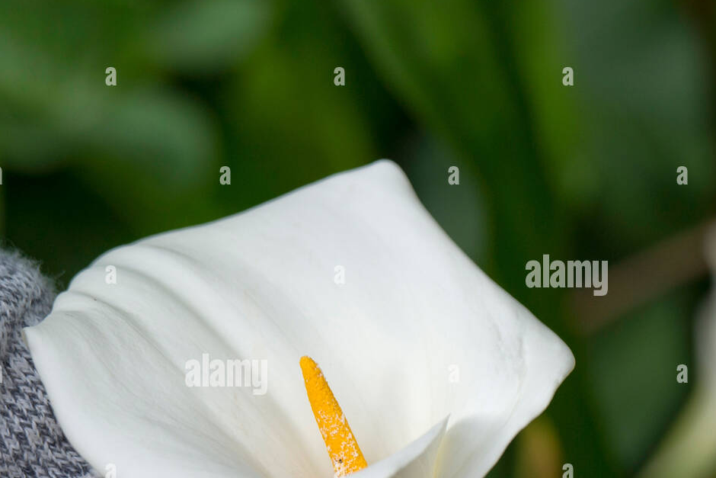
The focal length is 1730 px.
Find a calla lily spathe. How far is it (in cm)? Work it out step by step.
Location: (276, 314)
Opposite edges: (26, 335), (547, 402)
Size in pixels = √((547 − 26)² + (402 − 335)²) = 525 px
Real size ≈ 14.0 cm
Distance from the camera = focal length × real size ÷ size in pixels = 1730 × 14.0 ÷ 525 = 46.1 cm
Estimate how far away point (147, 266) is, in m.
0.483
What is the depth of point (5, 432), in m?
0.497
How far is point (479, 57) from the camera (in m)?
0.631
